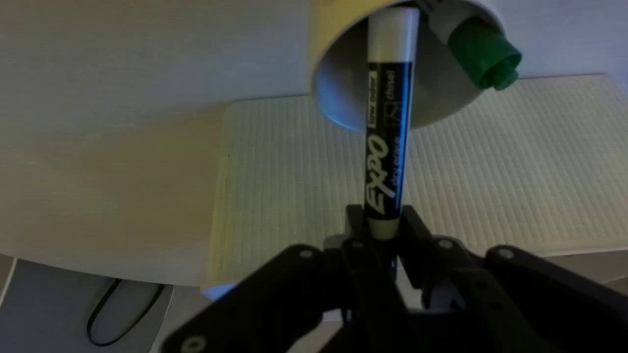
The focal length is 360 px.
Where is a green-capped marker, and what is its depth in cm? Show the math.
Pixel: (484, 53)
Opposite edges: (456, 27), (511, 83)
Span in the image = sqrt((511 - 456)**2 + (83 - 27)**2) = 78 px
Physical span ~ 3.2 cm
Distance = focal length * physical span / span in the image = 360 * 3.2 / 78 = 14.8 cm
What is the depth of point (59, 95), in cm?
29.0
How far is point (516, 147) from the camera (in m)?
0.286
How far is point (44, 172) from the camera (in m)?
0.392
